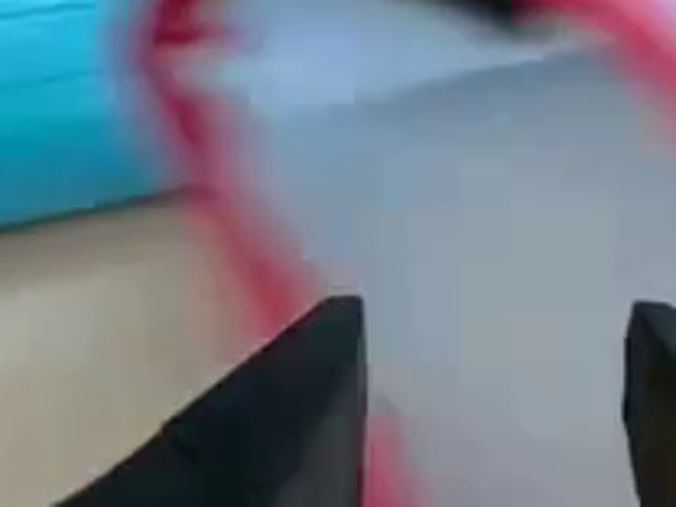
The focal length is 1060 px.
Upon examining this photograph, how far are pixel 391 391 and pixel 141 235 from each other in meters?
0.068

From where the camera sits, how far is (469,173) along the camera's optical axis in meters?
0.233

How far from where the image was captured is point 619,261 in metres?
0.213

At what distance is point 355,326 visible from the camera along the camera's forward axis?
0.097 metres

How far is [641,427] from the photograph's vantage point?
0.327 feet

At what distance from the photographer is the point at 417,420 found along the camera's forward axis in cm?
18.5

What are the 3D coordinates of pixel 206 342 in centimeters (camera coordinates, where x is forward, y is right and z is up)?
(20.4, -2.4, -1.6)

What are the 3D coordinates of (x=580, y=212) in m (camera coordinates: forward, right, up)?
(0.224, 0.052, 0.009)

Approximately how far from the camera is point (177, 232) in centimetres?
22.6

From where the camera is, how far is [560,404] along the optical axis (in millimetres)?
187

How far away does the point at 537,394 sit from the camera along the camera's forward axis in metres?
0.189

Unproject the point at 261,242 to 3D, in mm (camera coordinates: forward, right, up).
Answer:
(218, -15, 3)

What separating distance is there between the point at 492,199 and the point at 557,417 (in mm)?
58

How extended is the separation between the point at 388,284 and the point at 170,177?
0.056m

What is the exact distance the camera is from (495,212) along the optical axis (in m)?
0.223
